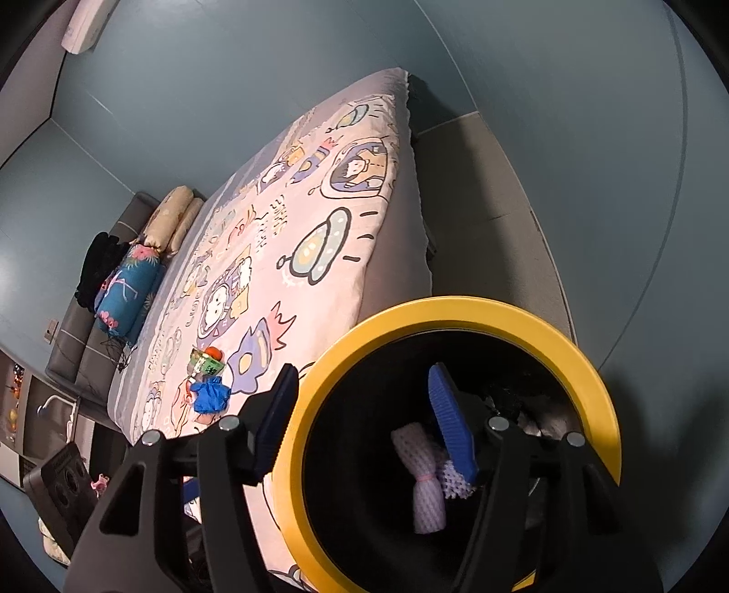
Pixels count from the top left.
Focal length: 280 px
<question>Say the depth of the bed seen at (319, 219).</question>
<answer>52.9 centimetres</answer>
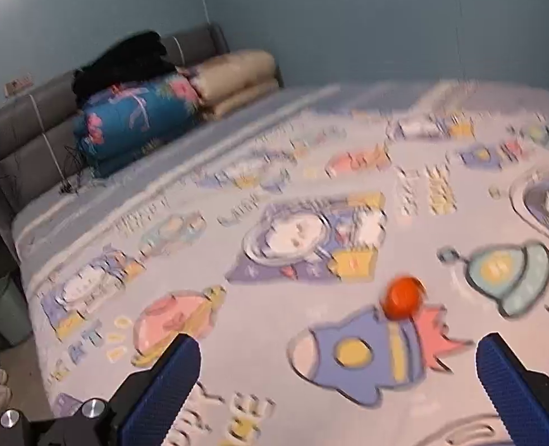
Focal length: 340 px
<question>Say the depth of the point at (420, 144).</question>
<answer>80.5 centimetres</answer>
